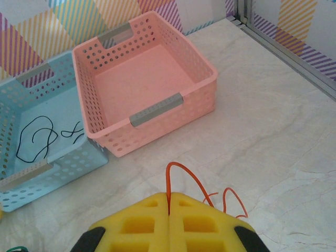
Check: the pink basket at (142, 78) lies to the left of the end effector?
yes

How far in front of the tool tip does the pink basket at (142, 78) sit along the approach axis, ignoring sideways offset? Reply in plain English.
The approach-axis offset between the TCP and the pink basket at (142, 78) is 393 millimetres.

